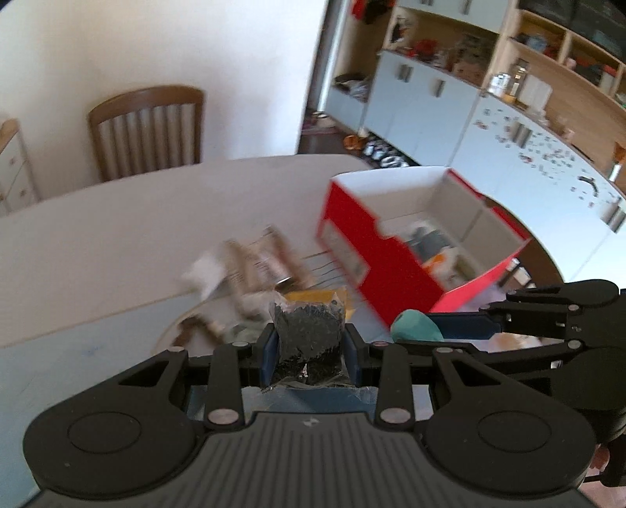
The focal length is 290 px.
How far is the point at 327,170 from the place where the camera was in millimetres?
603

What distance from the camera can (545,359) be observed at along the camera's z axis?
92 mm

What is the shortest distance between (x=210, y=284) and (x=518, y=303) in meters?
0.305

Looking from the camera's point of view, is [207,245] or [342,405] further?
[207,245]

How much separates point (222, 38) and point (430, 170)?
956 mm

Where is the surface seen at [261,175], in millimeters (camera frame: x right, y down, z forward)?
(-91, -166, 543)

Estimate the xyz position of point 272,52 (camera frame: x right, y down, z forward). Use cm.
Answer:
(-15.2, -87.4, 99.1)

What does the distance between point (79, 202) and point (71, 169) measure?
75.8cm

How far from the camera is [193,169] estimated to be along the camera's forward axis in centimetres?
51.8

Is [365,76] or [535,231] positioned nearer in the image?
[535,231]

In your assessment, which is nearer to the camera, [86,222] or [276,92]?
[86,222]

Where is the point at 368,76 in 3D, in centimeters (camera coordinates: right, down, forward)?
(60.6, -190.8, 253.2)

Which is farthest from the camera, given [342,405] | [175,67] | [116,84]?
[175,67]

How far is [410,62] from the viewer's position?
184.3 centimetres

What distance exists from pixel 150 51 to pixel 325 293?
3.500 feet

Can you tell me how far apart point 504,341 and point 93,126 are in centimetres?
124.3

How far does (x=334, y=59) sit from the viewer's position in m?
2.472

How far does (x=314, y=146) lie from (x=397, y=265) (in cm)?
236.8

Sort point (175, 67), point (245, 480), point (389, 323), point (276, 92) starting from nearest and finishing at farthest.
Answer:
point (245, 480), point (389, 323), point (175, 67), point (276, 92)

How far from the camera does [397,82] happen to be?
201.3 cm

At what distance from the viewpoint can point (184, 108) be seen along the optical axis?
0.932 metres

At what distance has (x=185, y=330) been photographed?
295mm

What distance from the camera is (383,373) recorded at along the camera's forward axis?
0.081 metres
